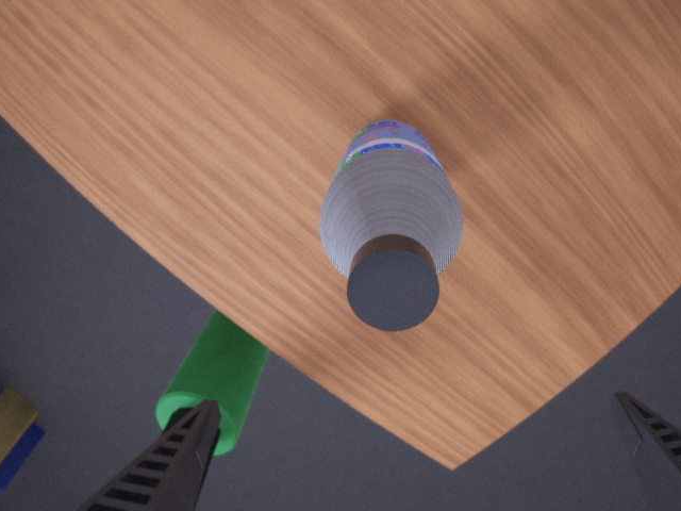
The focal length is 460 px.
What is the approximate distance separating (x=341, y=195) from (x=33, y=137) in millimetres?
334

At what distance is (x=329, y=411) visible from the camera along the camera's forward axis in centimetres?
160.4

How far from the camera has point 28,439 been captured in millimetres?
1773

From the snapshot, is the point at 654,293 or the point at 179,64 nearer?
the point at 179,64

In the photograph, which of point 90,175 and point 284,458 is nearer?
point 90,175

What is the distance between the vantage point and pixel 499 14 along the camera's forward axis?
283 millimetres

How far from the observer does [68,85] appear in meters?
0.329

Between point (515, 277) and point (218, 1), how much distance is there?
317 millimetres

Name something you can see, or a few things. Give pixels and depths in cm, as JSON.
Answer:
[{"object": "bottle", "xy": [392, 207], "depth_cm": 17.0}]

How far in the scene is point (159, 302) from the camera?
1.488m

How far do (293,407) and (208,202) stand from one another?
4.543ft

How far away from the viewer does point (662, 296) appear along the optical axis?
35.4 centimetres

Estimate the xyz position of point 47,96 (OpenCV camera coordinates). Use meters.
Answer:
(-0.259, -0.137, 0.334)

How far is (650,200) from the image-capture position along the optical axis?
1.056ft

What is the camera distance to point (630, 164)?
0.313 meters

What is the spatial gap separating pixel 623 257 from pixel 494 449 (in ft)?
5.028

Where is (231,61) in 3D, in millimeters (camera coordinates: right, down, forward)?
(-82, -142, 314)

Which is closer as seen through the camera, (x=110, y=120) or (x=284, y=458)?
(x=110, y=120)
